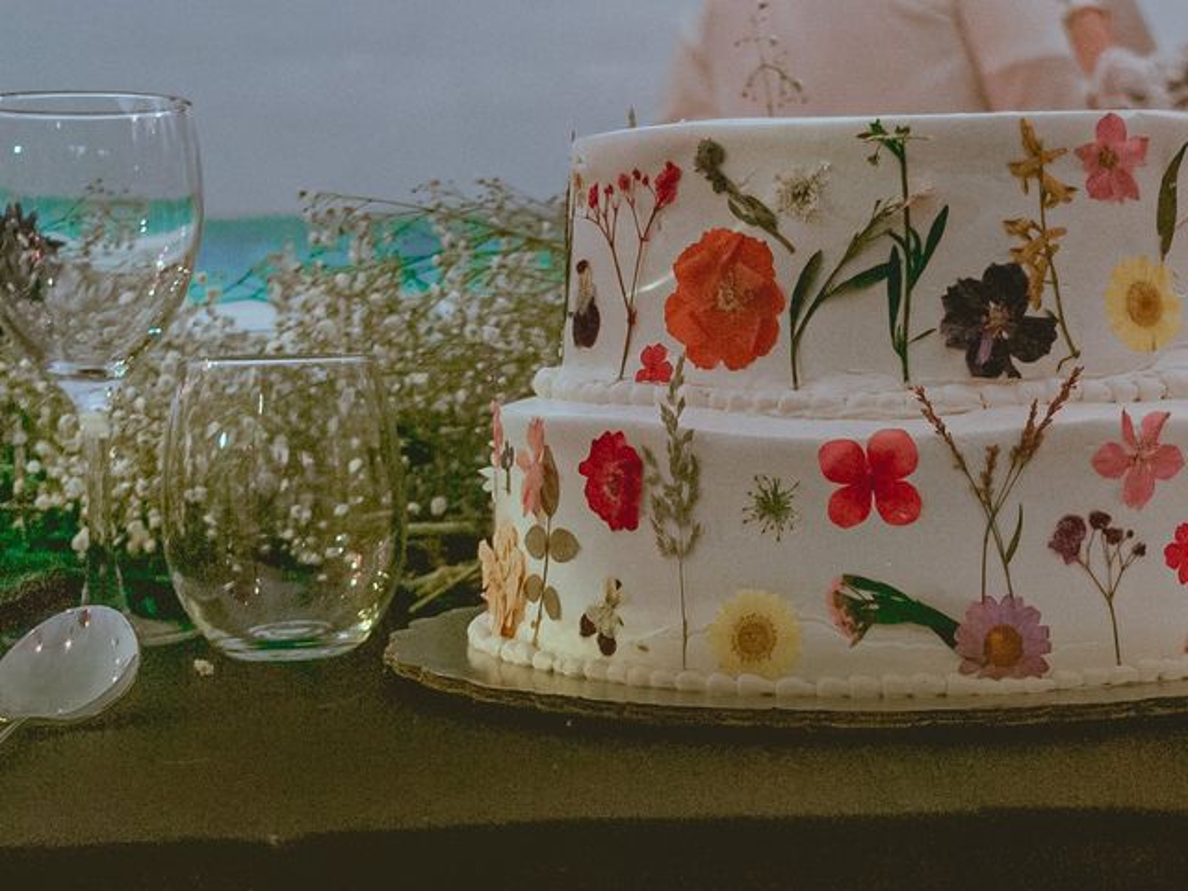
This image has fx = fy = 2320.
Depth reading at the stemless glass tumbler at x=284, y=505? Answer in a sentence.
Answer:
The depth of the stemless glass tumbler at x=284, y=505 is 84.4cm.
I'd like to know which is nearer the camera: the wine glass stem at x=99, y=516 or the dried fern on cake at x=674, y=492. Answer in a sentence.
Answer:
Of the wine glass stem at x=99, y=516 and the dried fern on cake at x=674, y=492, nearest the camera position is the dried fern on cake.
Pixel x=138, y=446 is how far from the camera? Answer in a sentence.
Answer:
The scene depth at pixel x=138, y=446 is 109.2cm.
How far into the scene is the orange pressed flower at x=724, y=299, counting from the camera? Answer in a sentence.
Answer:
The z-distance from the camera to the orange pressed flower at x=724, y=299 is 83.0cm.
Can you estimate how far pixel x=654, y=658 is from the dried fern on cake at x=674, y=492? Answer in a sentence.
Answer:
Measured in 3D, the distance from the dried fern on cake at x=674, y=492 to pixel x=654, y=658 is 6.2cm.
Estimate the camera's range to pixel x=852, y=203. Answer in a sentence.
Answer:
From the viewpoint of this photo, pixel x=852, y=203 is 81.4cm away.
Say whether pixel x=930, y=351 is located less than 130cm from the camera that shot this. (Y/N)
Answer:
Y
